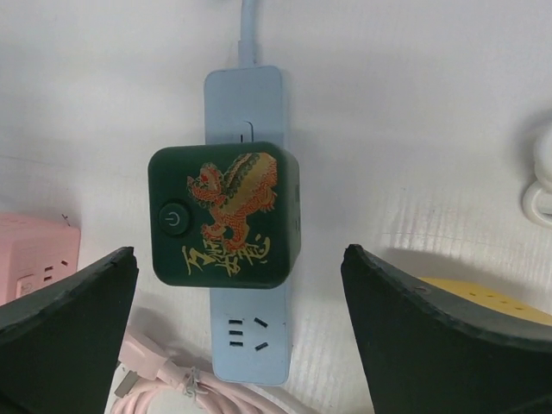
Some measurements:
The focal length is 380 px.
**Question:** Check whether the pale blue power strip at (247, 345) sits less than 14 centimeters away from the jaw tips.
**Answer:** Yes.

**Question:** What's the distance from my viewpoint to the dark green cube plug at (225, 216)? [centimetres]
**Answer:** 14 centimeters.

